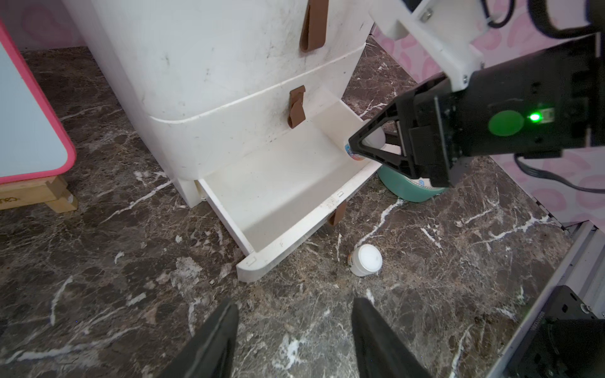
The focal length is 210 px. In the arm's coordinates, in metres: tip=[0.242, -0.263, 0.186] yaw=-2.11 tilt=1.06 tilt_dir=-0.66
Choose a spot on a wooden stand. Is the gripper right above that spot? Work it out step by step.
Wooden stand: pixel (47, 189)
Going straight down, the gripper lands at: (262, 324)
Gap right in the image ≈ -0.221 m
Gap up in the image ≈ 0.100 m
Image right, in the arm's axes = (cos(yaw), sin(yaw)) = (cos(-2.11), sin(-2.11)) = (-0.513, -0.858)
Image up, in the arm's axes = (-sin(yaw), cos(yaw)) = (0.858, -0.513)
Move = gap right × image right + gap up × image up = -0.221 × (-0.513, -0.858) + 0.100 × (0.858, -0.513) = (0.199, 0.138) m
Target = tip + move = (0.242, -0.263) + (0.199, 0.138) = (0.441, -0.125) m
Length of the move = √(0.199² + 0.138²) = 0.242 m
Lined up (within 0.02 m)? 0.242 ≥ 0.02, so no
